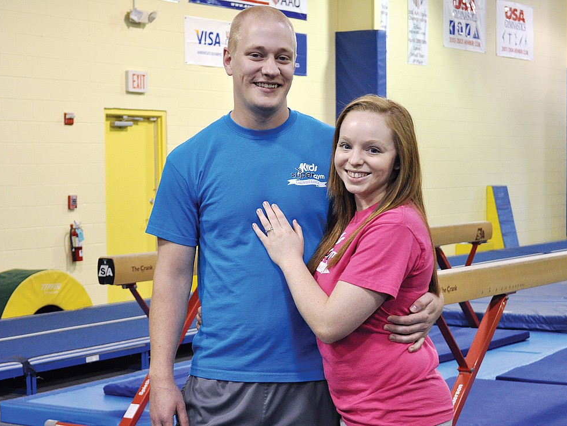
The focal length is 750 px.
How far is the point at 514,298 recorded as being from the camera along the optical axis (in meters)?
7.02

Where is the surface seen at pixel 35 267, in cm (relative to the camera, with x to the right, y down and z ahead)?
(-248, 54, 750)

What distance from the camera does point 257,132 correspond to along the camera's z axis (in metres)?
2.01

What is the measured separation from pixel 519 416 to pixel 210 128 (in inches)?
96.1

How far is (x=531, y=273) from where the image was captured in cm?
368

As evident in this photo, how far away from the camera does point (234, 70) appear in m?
2.00

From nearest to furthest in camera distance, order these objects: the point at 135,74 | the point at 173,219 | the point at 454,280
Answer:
the point at 173,219 → the point at 454,280 → the point at 135,74

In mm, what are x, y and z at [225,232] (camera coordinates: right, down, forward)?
(-152, 51, 1971)

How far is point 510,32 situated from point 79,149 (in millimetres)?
8936

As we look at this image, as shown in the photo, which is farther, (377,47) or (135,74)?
(377,47)

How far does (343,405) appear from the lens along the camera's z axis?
6.16ft

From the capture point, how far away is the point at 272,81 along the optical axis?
195 centimetres

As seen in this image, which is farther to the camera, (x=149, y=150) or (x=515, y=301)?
(x=149, y=150)

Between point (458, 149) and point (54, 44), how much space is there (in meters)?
7.22

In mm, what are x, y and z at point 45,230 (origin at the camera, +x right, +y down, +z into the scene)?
(-2402, 179, 7568)

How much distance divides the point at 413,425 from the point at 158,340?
2.23 ft

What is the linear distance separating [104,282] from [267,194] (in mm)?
2760

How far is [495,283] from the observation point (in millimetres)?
3464

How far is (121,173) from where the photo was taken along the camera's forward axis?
8.41m

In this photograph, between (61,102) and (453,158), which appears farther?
(453,158)

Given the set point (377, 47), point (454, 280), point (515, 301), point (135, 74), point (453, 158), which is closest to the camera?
point (454, 280)

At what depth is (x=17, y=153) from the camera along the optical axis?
7343 millimetres

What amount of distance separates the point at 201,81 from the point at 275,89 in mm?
7190
